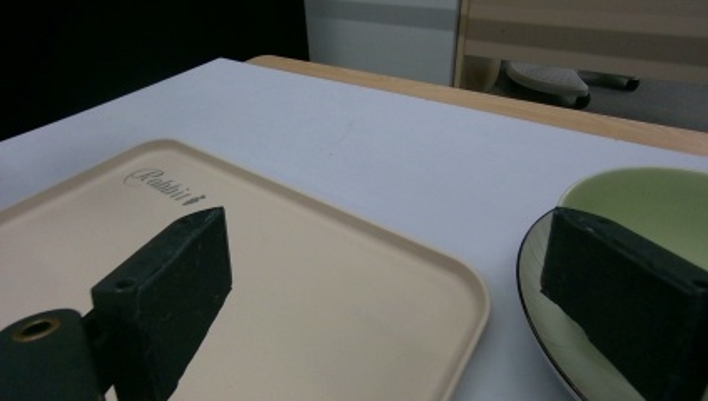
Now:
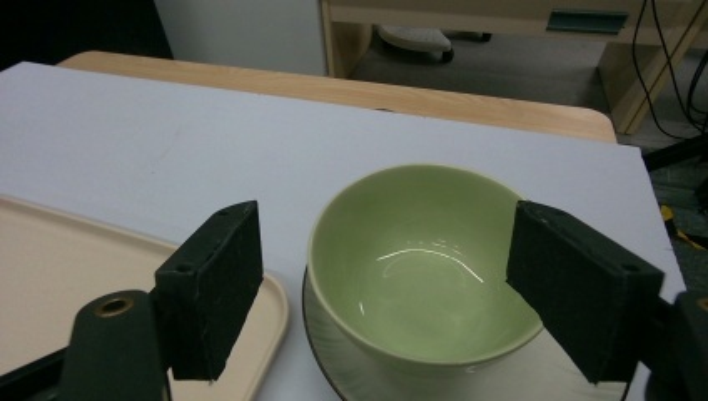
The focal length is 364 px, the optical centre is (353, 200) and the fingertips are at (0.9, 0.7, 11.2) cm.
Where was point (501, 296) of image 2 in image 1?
out of view
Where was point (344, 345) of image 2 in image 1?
[570, 350]
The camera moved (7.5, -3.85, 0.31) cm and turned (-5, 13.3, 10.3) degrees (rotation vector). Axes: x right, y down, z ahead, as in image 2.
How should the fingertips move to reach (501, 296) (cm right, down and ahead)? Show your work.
Same point in image 1: out of view, so can't triangulate
Estimated depth ≈ 20.7 cm
Right of the camera = (x - centre x) * depth / focal length = (501 - 353) * 20.7 / 364 = 8.4 cm
Down from the camera = (y - centre y) * depth / focal length = (296 - 200) * 20.7 / 364 = 5.5 cm
Offset = (right, down, depth) - fingertips = (8.4, 5.5, 20.7) - (0.9, 0.7, 11.2) = (7.5, 4.8, 9.5) cm
Between the fingers? no
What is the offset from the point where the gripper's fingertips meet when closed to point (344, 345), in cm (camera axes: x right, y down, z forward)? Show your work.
Same point in image 1: (570, 350)
Lens distortion: small
Without the rotation = (570, 350) rotated by (5, -13.3, -10.3) degrees = (481, 272)
Parallax in x = 481 - 344 = 137 px
Pixels from centre = 481 - 353 = 128 px
Depth = (focal length * move right - pixels from centre * move ahead) / parallax = (364 * 7.5 - 128 * 0.31) / 137 = (2730 - 39.68) / 137 = 2690.32 / 137 = 19.6 cm
Right of the camera = (x - centre x) * depth / focal length = (344 - 353) * 19.6 / 364 = -0.5 cm
Down from the camera = (y - centre y) * depth / focal length = (345 - 200) * 19.6 / 364 = 7.8 cm
Offset = (right, down, depth) - fingertips = (-0.5, 7.8, 19.6) - (0.9, 0.7, 11.2) = (-1.4, 7.1, 8.4) cm
Between the fingers? no
